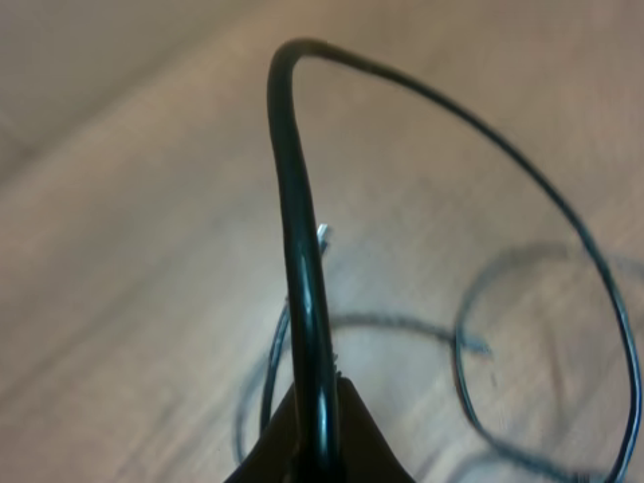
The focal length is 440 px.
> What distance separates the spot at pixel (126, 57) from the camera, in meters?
about 0.392 meters
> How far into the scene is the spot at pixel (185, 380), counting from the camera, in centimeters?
about 32.3 centimeters
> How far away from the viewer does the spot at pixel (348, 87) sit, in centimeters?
about 40.6 centimeters
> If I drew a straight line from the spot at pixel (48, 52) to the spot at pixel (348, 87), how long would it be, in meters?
about 0.248 meters
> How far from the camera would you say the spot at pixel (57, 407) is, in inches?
about 12.6 inches
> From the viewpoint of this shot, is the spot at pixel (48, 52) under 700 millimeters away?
yes
